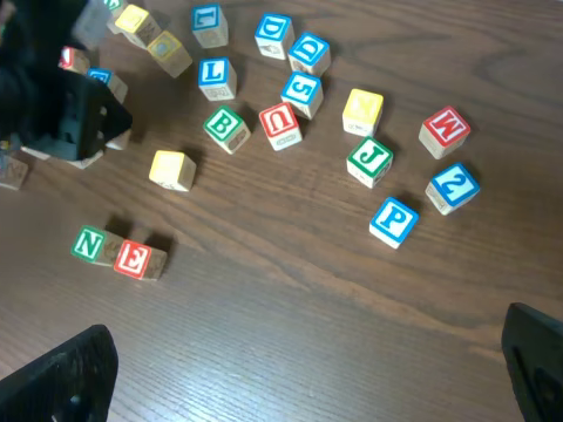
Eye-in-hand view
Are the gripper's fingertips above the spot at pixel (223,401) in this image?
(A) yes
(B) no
A
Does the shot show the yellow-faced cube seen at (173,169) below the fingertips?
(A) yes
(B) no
B
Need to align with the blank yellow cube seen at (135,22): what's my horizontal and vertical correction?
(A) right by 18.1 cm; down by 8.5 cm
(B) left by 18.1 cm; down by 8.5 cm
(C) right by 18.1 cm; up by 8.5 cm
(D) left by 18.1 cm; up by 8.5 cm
D
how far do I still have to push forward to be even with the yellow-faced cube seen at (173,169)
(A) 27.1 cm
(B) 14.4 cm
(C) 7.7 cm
A
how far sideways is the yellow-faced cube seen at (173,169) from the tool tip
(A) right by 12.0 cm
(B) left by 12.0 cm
B
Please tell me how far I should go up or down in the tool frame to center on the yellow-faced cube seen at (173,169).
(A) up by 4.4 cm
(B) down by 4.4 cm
B
